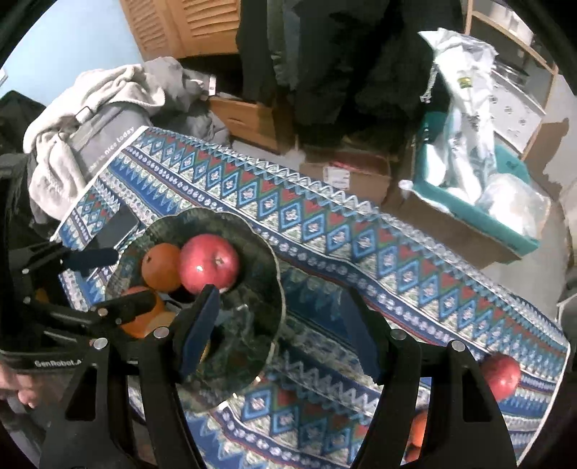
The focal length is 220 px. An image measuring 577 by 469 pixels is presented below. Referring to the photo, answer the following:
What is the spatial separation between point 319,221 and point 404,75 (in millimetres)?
360

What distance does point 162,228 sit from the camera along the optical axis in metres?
0.27

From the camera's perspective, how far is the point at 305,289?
0.23 meters

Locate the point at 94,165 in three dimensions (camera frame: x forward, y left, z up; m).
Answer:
(0.394, 0.460, 0.169)

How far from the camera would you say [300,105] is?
41.8cm

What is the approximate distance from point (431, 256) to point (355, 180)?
40.7 centimetres

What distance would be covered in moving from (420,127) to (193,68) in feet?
2.81

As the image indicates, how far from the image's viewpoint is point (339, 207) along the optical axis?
280 mm

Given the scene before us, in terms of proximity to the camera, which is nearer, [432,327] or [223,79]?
[432,327]

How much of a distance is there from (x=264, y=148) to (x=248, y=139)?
0.08 metres

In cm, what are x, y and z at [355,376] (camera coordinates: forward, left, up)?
(18.7, -8.0, -14.9)

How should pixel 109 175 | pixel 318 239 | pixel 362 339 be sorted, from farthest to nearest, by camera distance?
pixel 109 175 → pixel 318 239 → pixel 362 339

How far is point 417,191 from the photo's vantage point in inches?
13.45

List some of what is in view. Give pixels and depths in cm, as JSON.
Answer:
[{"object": "counter", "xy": [361, 231], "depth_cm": 24.7}]

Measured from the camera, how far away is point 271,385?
0.592ft

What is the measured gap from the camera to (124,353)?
6.3 centimetres

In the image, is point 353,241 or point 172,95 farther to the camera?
point 172,95

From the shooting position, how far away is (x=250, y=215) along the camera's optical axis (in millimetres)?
303
